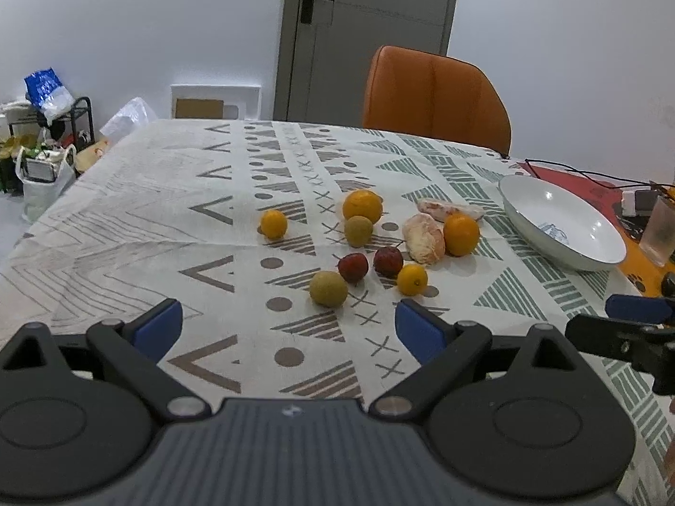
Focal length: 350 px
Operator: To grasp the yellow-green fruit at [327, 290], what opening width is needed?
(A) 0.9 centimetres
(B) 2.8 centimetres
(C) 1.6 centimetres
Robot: B
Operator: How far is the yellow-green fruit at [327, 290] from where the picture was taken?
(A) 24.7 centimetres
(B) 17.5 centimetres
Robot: A
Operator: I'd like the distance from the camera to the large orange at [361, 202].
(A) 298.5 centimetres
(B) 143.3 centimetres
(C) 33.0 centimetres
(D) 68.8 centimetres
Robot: C
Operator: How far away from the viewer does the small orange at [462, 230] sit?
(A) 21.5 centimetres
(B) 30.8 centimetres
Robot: B
